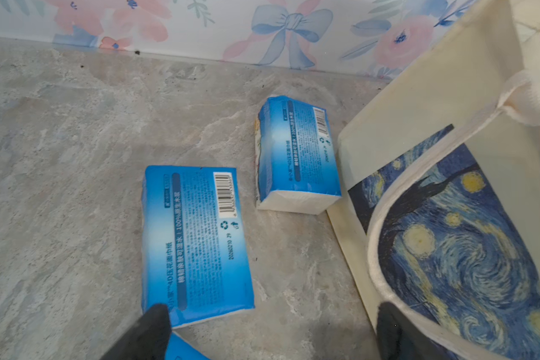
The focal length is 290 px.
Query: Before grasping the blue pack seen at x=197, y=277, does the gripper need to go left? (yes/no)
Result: Yes
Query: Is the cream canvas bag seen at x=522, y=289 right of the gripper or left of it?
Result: Right
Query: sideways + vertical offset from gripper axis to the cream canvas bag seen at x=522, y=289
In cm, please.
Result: Right 19.9 cm and down 10.8 cm
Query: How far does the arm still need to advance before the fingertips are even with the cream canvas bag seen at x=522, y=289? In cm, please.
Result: 9.5 cm
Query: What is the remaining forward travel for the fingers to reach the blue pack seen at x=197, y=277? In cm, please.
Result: 10.5 cm
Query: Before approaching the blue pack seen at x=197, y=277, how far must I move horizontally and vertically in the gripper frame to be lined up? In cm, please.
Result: Left 6.4 cm and down 10.6 cm
